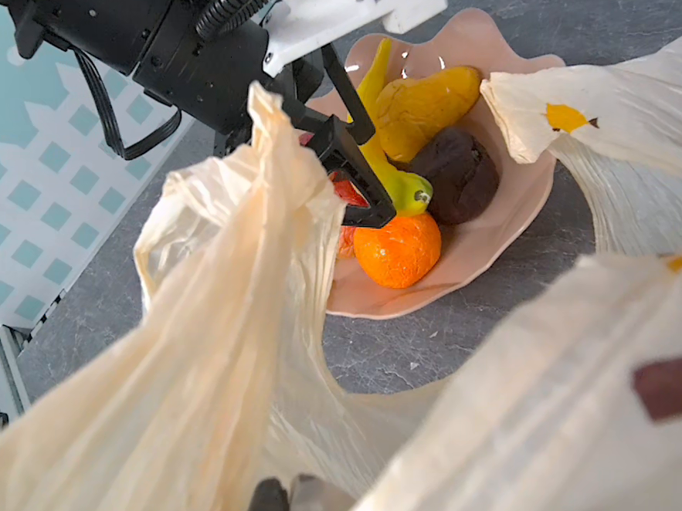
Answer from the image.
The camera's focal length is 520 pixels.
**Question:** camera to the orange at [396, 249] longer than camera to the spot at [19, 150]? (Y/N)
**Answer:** N

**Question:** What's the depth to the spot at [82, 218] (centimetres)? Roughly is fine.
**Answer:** Somewhere near 69 centimetres.

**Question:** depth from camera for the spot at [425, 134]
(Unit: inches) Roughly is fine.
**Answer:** Somewhere near 15 inches.

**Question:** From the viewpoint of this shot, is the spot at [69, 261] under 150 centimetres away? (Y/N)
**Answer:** Y

